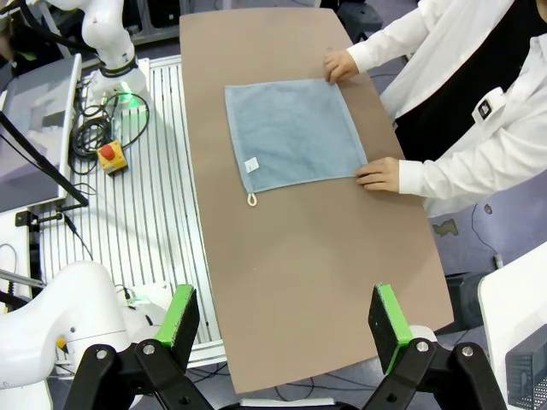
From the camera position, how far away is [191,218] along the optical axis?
0.857 m

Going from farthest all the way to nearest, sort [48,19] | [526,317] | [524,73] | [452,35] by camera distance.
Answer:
[48,19], [526,317], [452,35], [524,73]

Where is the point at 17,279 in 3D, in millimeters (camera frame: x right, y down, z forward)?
(-685, 181, 602)

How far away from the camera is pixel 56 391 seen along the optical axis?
3.617 feet

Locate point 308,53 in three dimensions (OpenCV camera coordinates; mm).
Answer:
(113, -527, 935)

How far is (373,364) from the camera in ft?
4.887

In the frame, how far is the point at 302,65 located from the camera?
0.912 meters

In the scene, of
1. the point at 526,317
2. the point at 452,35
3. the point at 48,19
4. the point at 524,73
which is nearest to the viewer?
the point at 524,73

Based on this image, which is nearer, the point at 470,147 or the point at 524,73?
the point at 524,73

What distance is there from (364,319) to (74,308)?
60.8 cm

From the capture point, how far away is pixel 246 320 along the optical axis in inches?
25.86

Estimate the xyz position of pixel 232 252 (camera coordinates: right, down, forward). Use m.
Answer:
(-0.097, 0.093, 0.702)

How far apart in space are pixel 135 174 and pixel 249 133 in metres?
0.379

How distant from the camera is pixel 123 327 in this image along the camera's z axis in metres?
0.407

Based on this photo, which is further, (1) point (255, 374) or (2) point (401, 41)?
(2) point (401, 41)

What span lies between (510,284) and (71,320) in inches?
44.77

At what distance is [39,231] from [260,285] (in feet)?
2.352

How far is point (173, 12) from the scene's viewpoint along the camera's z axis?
5.730 ft

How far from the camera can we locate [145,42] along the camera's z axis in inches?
72.54

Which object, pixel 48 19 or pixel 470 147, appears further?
pixel 48 19

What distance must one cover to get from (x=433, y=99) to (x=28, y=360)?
3.307 ft

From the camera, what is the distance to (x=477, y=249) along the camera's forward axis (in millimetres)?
1789

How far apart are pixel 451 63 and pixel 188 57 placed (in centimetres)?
76.3
